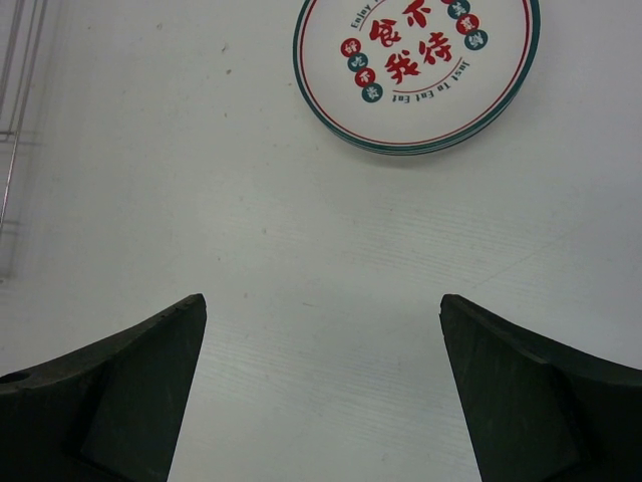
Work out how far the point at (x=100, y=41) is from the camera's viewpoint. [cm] Around 45.4cm
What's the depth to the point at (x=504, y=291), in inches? Around 12.7in
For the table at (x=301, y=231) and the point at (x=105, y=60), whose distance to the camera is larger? The point at (x=105, y=60)
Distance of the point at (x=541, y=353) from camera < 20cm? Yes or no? Yes
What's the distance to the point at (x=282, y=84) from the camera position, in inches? Around 15.4in
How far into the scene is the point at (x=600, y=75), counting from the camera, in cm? Around 32.2cm
